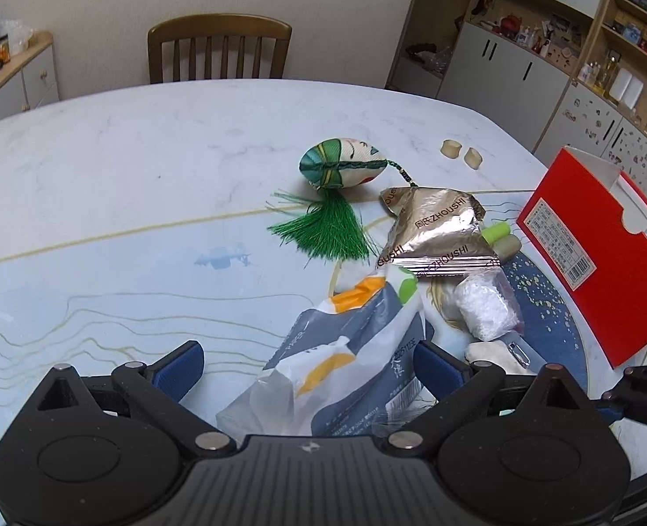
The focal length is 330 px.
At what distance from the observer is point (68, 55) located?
63.5cm

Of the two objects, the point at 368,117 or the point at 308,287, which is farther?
the point at 368,117

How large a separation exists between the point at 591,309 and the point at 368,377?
291mm

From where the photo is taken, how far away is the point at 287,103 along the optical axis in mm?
399

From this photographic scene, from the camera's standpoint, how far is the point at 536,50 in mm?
1667

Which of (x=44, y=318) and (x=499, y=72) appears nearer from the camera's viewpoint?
(x=44, y=318)

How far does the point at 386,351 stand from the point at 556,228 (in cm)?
28.3

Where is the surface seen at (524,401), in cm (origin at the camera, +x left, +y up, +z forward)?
(-5.1, -3.4, 6.6)

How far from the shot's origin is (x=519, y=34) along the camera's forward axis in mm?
1770

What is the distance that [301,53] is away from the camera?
1.036 m

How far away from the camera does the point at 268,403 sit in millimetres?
94

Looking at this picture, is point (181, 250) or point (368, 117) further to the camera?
point (368, 117)

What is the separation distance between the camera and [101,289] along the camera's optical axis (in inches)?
6.86

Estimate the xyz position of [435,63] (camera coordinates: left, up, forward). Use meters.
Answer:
(-0.977, 1.710, 2.338)

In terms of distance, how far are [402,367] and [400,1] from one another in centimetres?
139.7

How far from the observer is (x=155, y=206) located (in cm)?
23.1

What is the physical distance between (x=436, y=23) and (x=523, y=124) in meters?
1.371
